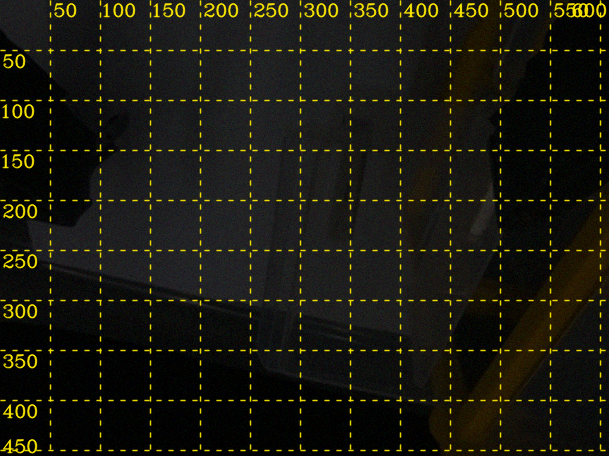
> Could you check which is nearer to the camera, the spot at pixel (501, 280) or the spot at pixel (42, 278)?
The spot at pixel (501, 280)
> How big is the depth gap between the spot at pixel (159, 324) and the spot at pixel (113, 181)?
About 1045 millimeters
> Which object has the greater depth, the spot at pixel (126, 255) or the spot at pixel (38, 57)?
The spot at pixel (126, 255)
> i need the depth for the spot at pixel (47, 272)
About 1369 millimeters
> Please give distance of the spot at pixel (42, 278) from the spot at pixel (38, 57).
About 1270 millimeters
